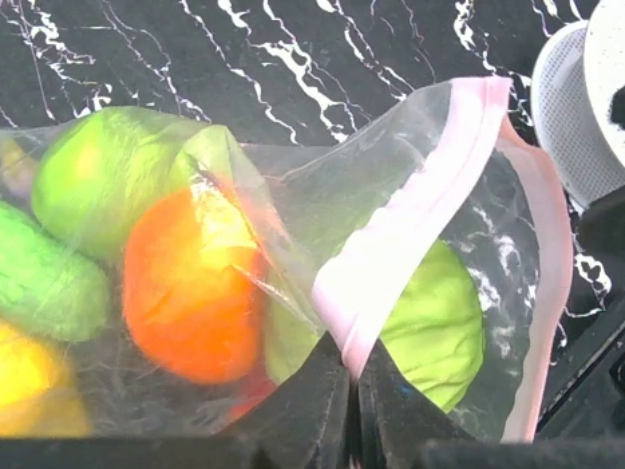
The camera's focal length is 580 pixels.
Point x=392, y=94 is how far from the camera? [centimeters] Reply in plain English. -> The range from the camera to point x=392, y=94 is 45.1 cm.
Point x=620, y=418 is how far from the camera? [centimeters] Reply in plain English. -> The range from the camera to point x=620, y=418 is 45.7 cm.
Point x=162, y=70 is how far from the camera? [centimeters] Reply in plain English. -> The range from the camera to point x=162, y=70 is 39.9 cm.
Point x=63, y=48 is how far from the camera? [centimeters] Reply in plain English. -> The range from the camera to point x=63, y=48 is 38.3 cm.
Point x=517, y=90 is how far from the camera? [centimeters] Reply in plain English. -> The range from the camera to point x=517, y=90 is 49.0 cm.
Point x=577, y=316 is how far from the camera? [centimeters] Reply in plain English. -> The range from the camera to point x=577, y=316 is 46.4 cm.
